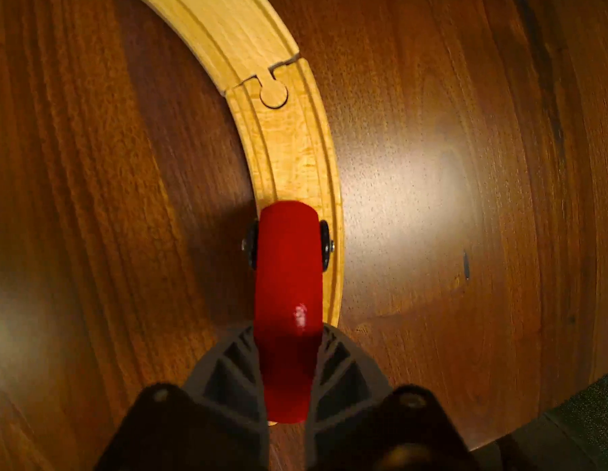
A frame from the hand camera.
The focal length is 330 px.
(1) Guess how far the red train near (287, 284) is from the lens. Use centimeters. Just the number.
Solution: 10.7
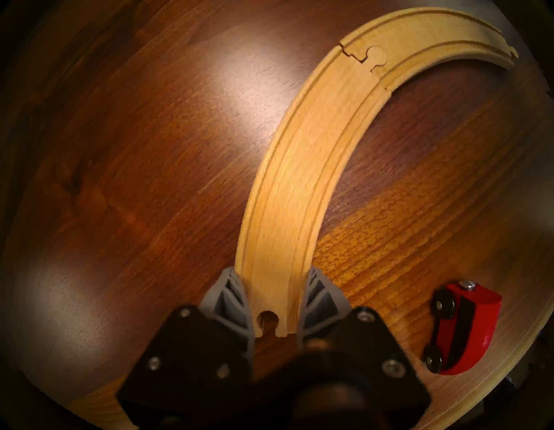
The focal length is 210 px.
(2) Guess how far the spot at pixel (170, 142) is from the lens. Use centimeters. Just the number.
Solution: 11.7
